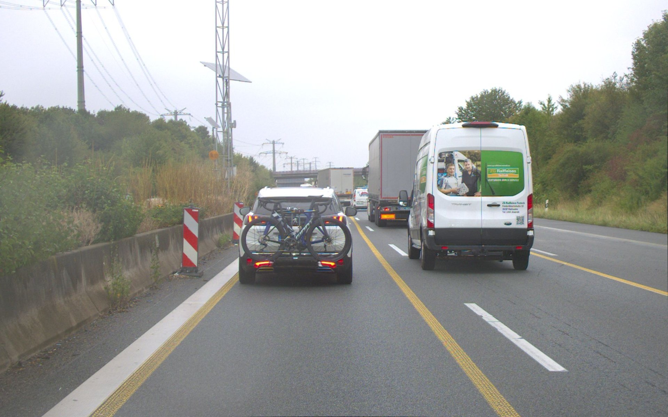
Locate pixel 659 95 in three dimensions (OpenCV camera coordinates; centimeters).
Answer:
(2036, -674, 7417)

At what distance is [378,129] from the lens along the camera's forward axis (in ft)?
157

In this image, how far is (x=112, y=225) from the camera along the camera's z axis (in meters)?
16.1

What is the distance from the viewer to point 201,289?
1810 centimetres

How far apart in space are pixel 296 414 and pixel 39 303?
4.17 meters

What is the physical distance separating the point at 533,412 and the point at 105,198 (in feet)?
31.0

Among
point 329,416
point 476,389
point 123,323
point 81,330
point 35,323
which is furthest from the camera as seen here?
point 123,323

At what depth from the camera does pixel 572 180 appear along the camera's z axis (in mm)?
79196

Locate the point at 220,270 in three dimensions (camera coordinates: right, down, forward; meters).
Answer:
(-2.06, 1.22, 21.97)

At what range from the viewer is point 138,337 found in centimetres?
1225

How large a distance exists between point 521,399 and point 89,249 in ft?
23.6

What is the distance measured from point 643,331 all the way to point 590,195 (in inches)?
2618

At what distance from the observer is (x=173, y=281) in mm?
18237

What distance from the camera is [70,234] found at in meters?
12.3

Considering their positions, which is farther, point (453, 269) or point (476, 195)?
point (453, 269)

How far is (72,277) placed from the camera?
42.2 feet

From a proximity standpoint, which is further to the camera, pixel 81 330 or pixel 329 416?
pixel 81 330

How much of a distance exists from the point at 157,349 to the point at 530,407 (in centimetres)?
425

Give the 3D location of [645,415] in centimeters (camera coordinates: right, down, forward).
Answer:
(215, 144, 819)

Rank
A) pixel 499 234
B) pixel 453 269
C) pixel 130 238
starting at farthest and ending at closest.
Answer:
pixel 453 269 > pixel 499 234 > pixel 130 238

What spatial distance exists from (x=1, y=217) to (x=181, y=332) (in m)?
3.21

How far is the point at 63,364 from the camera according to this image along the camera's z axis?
1028 centimetres

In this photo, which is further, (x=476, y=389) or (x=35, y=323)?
(x=35, y=323)
